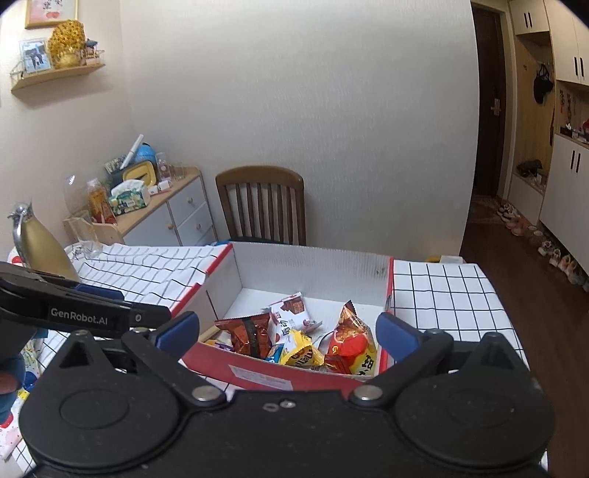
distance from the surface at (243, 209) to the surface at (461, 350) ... 126.0 centimetres.
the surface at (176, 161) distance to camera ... 122.2 centimetres.
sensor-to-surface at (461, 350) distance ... 7.6 centimetres.
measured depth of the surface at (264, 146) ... 111.2 centimetres.
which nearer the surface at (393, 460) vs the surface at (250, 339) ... The surface at (393, 460).
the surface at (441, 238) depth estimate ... 117.5 centimetres.
